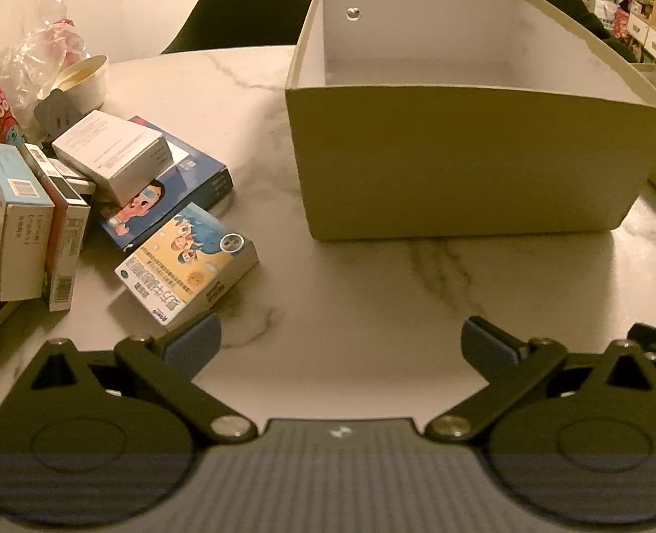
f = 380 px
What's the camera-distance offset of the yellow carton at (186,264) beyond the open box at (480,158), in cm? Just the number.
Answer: 3.9
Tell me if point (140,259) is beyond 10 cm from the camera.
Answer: yes
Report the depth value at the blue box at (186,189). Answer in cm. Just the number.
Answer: 26.6
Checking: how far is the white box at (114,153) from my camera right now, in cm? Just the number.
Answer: 25.7
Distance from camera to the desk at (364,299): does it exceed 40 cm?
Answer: no
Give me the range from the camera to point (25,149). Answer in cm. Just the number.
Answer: 23.8
